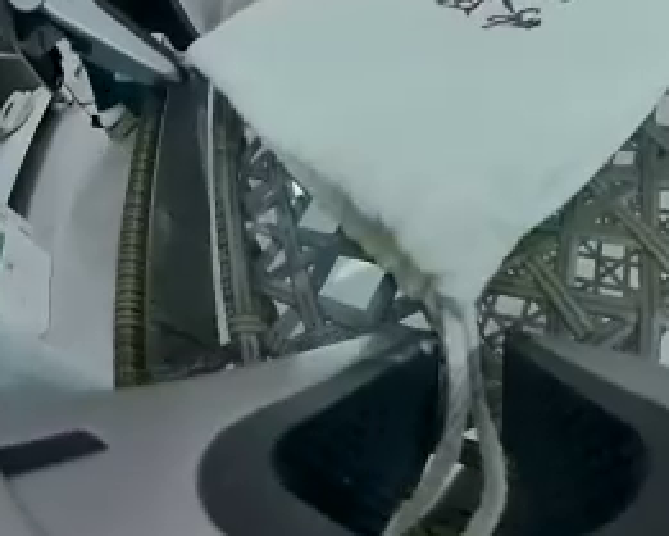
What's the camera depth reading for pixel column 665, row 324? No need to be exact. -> About 10cm.
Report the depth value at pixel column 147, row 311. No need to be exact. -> About 18cm.
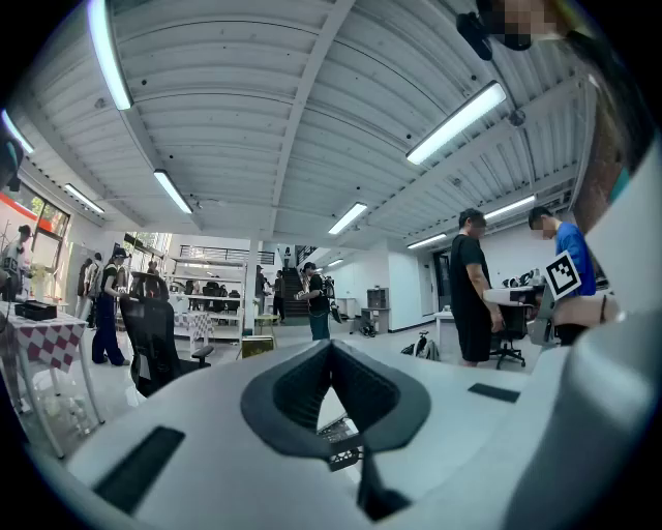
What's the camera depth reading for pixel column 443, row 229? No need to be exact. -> About 359cm.
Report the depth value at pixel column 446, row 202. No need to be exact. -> About 271cm.
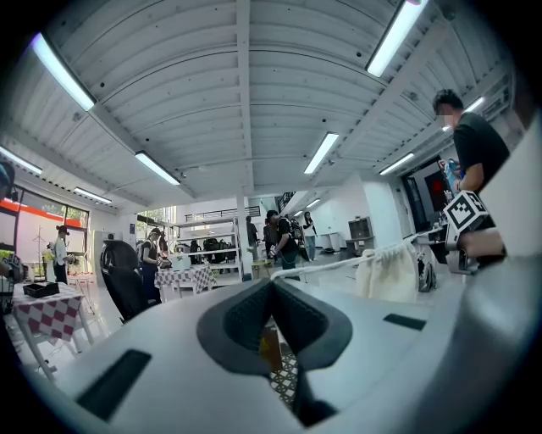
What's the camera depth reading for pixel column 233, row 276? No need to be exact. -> About 331cm.
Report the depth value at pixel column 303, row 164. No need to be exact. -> About 308cm.
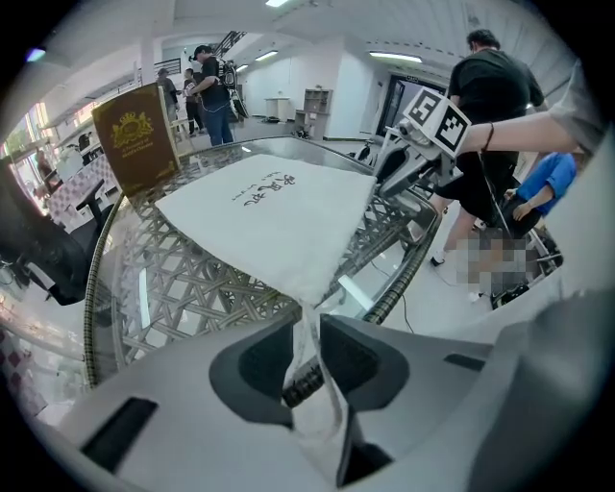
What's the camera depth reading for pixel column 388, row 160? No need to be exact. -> About 22cm.
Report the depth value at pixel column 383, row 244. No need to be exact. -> About 19cm.
